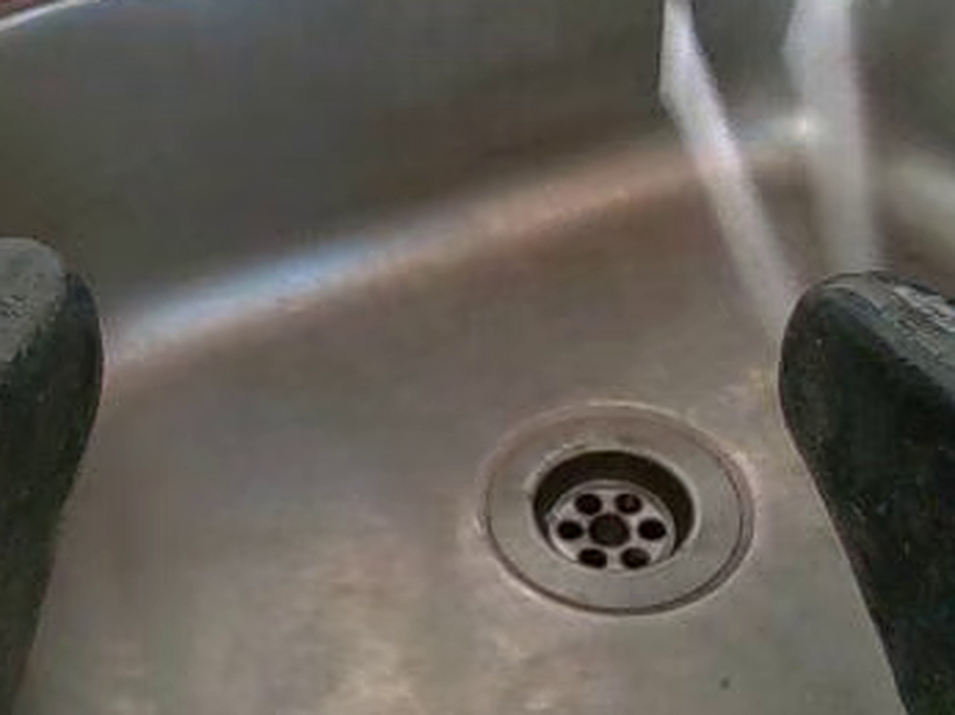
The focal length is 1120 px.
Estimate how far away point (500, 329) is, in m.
0.43
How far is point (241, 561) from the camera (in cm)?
35.6
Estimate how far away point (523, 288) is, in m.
0.44
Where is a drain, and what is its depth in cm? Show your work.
Pixel: (619, 509)
Edge pixels: (487, 507), (749, 507)
Size in pixels = 749 - 487 = 262 px
True size ≈ 8.5 cm
Distance = focal length · true size / size in pixels = 1120 · 8.5 / 262 = 36.3 cm
